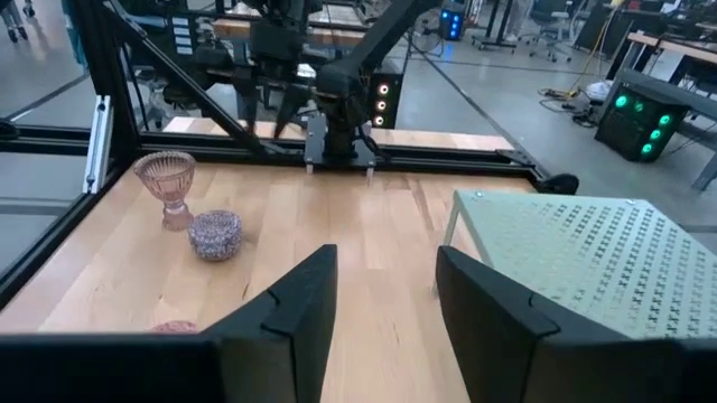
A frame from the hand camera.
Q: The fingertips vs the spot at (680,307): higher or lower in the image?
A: Higher.
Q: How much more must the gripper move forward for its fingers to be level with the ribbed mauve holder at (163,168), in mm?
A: 350 millimeters.
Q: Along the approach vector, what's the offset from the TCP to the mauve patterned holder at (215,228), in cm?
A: 29.7 centimeters.
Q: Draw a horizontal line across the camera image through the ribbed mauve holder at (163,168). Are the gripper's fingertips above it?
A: No.
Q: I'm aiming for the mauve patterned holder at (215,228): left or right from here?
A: Left.
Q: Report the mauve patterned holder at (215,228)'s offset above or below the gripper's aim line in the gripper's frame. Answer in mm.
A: Down by 129 millimeters.
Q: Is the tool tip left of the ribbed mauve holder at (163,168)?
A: No.
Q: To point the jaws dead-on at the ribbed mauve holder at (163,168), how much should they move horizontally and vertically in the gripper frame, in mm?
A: Left by 259 millimeters and down by 69 millimeters.
